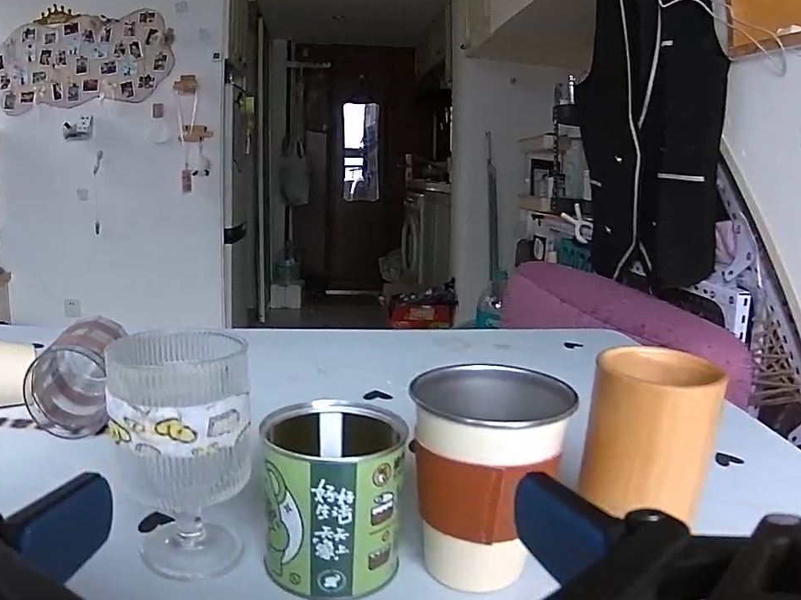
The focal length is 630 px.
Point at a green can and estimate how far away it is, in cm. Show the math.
Location: (353, 508)
Edge pixels: (266, 500), (398, 500)
Size in the image = 398 - 266 = 132 px
True size: about 6.2 cm
Depth = focal length * true size / size in the image = 630 * 6.2 / 132 = 29.6 cm
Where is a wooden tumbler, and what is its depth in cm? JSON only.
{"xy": [657, 405], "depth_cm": 24.9}
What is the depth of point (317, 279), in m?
4.758
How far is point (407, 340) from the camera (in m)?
0.754
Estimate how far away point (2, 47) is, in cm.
246.6
